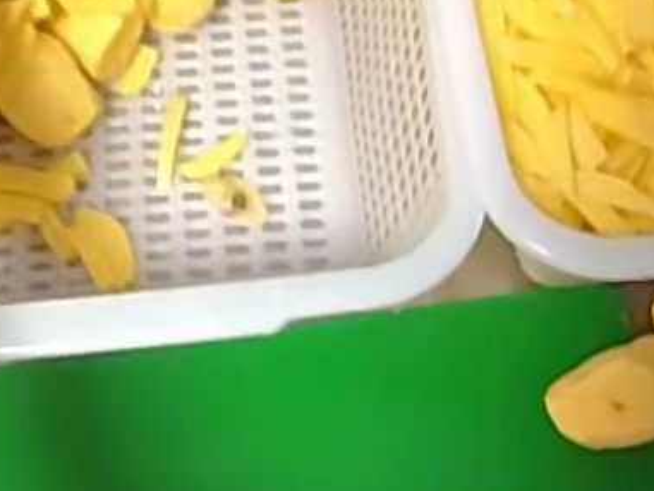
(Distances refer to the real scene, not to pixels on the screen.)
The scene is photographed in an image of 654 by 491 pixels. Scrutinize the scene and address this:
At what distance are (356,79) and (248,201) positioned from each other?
96 millimetres

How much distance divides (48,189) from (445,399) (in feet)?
0.779

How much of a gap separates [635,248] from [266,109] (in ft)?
0.819

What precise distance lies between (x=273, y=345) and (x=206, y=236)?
0.077m

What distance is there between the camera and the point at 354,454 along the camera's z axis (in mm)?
556

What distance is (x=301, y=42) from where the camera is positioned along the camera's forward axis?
653 mm

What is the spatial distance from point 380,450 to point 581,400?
104 millimetres

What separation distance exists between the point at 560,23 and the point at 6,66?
0.286m

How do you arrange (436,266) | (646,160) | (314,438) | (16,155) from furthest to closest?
(16,155), (314,438), (646,160), (436,266)

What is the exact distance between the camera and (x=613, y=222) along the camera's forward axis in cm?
49.1

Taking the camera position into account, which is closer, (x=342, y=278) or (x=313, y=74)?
(x=342, y=278)

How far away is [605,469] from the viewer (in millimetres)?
530

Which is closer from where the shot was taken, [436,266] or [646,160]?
[436,266]

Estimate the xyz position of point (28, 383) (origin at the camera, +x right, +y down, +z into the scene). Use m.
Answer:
(-0.150, 0.069, 0.565)

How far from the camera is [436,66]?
1.629ft

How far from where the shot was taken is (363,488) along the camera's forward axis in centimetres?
55.1

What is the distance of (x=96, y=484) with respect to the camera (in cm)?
55.7

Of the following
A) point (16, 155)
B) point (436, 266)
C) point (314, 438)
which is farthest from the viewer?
point (16, 155)

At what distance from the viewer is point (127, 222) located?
60.1 cm

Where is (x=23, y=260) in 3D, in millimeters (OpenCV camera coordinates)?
(-161, 8, 597)

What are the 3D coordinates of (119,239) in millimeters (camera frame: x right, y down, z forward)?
(-110, -3, 596)

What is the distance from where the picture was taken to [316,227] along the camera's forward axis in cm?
60.5
